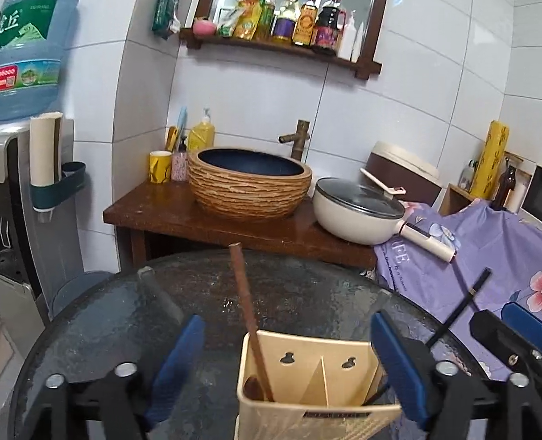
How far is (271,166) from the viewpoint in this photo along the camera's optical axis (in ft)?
3.159

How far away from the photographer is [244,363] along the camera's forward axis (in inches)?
7.13

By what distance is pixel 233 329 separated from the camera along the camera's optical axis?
0.406 m

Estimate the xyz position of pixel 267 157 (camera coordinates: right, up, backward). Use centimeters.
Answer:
(-1.3, 22.8, -97.4)

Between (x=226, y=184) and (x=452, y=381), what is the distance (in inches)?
25.94

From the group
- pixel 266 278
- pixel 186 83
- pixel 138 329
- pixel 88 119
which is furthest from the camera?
pixel 186 83

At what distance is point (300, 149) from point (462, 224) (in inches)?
26.59

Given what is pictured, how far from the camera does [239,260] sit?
205 mm

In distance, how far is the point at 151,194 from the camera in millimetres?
835

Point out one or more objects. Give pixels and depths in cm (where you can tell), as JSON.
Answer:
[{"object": "round dark glass desk", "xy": [118, 321]}, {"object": "cream plastic two-compartment utensil caddy", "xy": [310, 428], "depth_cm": 16.9}]

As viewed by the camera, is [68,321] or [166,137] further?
[166,137]

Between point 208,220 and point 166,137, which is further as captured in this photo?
point 166,137

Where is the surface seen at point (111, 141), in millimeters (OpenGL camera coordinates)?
(-453, 229, -661)

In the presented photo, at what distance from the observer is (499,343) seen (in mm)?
93

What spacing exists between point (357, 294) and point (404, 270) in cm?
25.4

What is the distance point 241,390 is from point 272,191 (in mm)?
575

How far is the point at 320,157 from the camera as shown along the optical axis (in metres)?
1.076

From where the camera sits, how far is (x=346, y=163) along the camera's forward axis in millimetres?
1082
